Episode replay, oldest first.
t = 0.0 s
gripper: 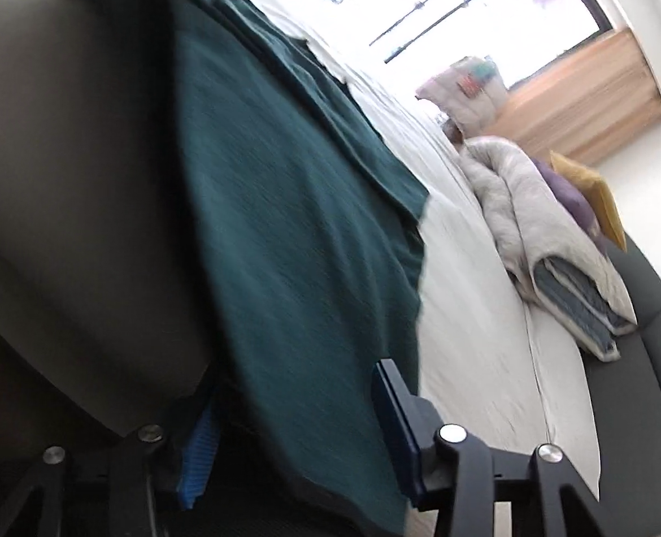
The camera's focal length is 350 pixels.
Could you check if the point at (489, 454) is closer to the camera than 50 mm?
no
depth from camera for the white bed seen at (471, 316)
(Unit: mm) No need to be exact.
approximately 483 mm
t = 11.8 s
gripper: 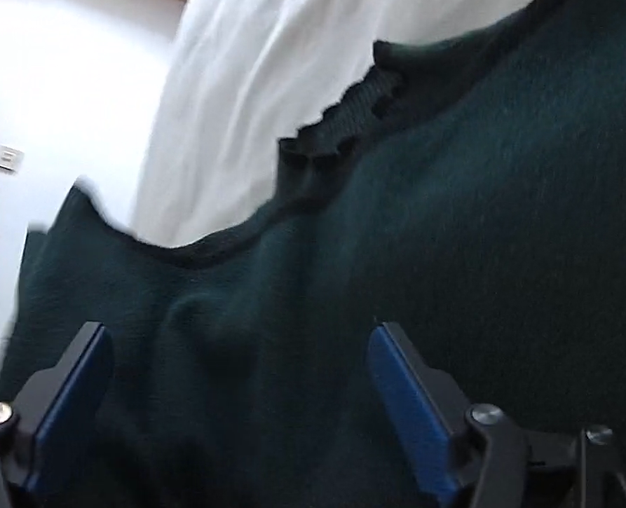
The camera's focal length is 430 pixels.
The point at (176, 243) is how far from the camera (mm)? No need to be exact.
approximately 457 mm
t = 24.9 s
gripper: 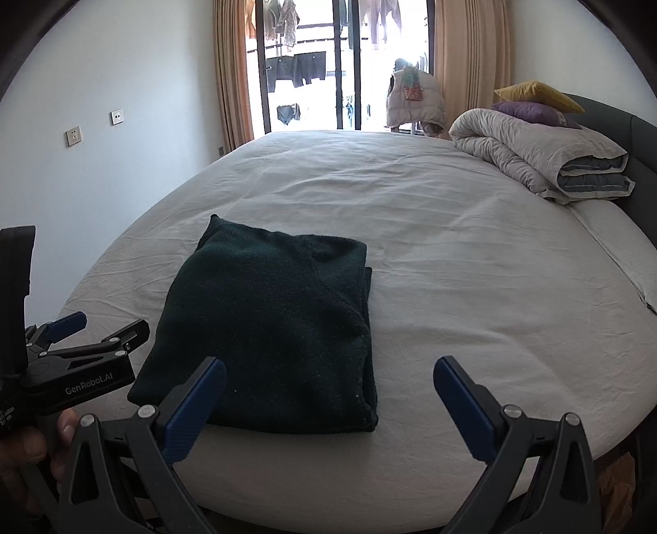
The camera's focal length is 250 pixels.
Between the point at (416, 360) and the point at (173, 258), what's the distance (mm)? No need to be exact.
approximately 412 mm
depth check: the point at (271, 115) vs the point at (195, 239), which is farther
the point at (271, 115)
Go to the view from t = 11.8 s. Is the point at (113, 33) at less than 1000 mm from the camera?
no
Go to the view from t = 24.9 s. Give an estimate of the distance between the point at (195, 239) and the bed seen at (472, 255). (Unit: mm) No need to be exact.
approximately 503 mm
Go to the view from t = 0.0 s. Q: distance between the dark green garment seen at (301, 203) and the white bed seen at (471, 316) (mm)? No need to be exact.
approximately 355 mm
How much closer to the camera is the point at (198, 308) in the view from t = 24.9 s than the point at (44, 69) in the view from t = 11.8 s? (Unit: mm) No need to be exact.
1209 mm
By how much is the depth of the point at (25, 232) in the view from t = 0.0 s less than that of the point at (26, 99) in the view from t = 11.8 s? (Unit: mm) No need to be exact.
1258 mm
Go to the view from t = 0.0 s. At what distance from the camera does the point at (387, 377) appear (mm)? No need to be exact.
approximately 105 mm
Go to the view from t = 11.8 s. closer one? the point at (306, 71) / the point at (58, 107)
the point at (306, 71)
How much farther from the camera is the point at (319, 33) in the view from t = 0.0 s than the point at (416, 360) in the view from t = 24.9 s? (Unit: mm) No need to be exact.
461 mm
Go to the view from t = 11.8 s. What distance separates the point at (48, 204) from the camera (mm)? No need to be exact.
approximately 1310 mm
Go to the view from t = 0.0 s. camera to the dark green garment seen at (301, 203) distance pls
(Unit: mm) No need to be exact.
approximately 236 mm
